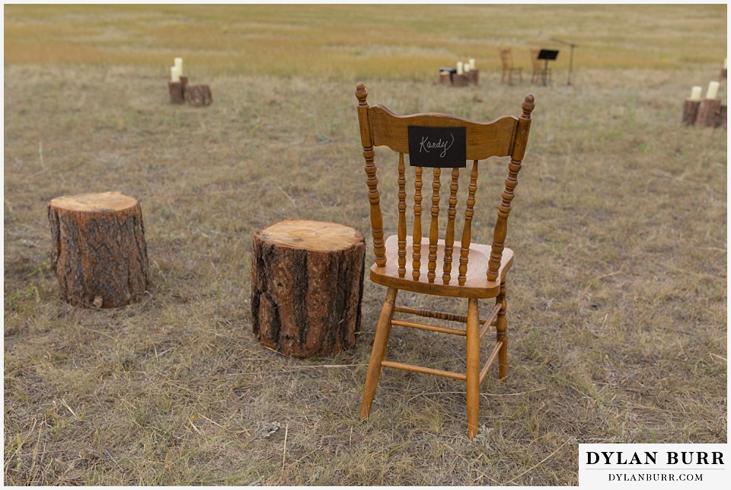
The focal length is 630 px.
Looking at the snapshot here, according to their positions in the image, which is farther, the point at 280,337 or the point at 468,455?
the point at 280,337

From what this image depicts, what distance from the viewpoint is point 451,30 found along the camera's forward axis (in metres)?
33.6

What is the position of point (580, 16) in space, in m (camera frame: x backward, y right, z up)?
(-45.47, 15.49, 16.45)

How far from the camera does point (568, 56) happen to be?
21297 millimetres

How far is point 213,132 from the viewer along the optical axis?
8656 mm

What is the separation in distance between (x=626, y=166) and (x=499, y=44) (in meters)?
20.5

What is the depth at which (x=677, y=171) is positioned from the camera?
712cm

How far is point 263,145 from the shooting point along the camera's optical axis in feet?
26.2

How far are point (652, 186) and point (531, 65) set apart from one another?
13.2 metres

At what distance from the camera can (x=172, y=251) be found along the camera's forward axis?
15.4 feet

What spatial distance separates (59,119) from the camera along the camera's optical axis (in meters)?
9.09

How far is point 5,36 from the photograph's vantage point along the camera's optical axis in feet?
69.6

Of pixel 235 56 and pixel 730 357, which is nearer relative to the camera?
pixel 730 357

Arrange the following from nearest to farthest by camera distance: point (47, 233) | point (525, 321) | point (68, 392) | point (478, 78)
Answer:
point (68, 392) → point (525, 321) → point (47, 233) → point (478, 78)

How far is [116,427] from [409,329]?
165 centimetres

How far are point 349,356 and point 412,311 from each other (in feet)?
1.72

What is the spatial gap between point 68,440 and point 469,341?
1.76 meters

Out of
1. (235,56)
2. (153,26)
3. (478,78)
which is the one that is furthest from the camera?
(153,26)

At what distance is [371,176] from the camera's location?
96.8 inches

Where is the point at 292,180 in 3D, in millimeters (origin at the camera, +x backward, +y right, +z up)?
(-6555, -755, 672)

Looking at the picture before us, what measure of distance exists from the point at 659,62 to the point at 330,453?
66.8 ft

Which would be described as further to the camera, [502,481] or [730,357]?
[730,357]

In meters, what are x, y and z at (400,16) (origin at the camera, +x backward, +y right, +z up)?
(-43.50, 2.44, 15.74)
